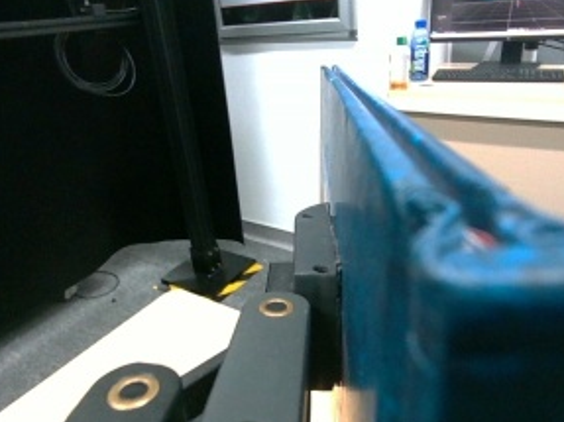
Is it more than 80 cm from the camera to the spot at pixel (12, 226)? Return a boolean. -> True
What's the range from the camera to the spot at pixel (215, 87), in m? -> Roughly 1.542 m from the viewpoint.
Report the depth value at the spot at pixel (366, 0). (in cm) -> It's about 135.1 cm away.
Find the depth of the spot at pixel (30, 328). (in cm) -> Roughly 169.6 cm from the viewpoint.
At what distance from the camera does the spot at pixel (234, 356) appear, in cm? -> Approximately 6.8 cm.
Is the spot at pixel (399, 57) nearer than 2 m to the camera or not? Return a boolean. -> True
